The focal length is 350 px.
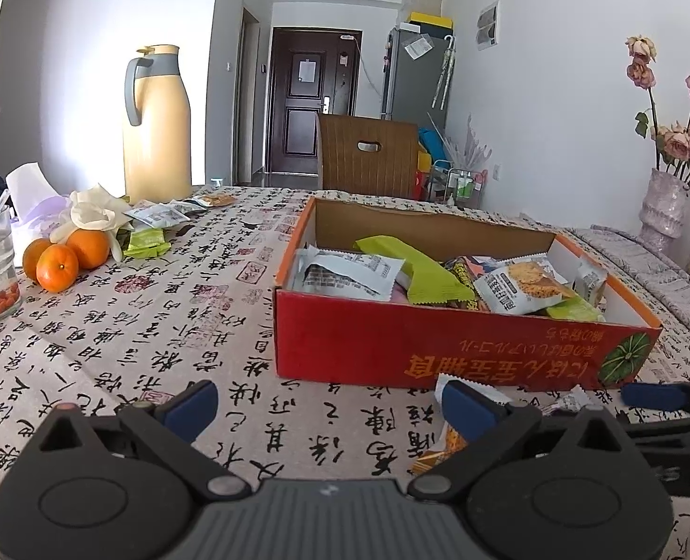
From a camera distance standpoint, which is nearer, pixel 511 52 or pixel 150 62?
pixel 150 62

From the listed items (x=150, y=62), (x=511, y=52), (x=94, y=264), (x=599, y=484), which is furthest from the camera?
(x=511, y=52)

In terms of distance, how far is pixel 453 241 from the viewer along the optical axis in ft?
1.368

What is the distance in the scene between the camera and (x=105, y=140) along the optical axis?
92.37 inches

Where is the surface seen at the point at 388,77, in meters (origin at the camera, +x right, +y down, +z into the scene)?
(0.400, -1.805, 2.746)

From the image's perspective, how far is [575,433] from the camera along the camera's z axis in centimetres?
6.8

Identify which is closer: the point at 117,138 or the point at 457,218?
the point at 457,218

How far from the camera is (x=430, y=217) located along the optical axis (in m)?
0.404

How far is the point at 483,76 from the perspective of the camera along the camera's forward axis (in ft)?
6.552

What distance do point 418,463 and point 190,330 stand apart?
20.2 centimetres

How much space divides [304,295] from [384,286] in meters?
0.072

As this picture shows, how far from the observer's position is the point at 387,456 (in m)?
0.184

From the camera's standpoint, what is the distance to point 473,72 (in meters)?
2.162

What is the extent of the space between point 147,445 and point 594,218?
139.8 centimetres

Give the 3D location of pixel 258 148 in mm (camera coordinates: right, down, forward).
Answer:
(-1084, -1690, 4182)

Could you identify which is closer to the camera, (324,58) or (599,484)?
(599,484)

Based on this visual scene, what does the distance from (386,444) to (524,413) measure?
0.416 ft

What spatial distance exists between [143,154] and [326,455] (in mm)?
591

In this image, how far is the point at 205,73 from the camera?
86.94 inches

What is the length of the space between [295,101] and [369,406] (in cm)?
481.1

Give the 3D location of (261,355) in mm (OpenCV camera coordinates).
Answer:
(-62, 56, 252)

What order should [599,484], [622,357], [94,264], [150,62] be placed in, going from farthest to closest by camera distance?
[150,62] → [94,264] → [622,357] → [599,484]

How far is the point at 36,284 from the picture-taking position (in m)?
0.295
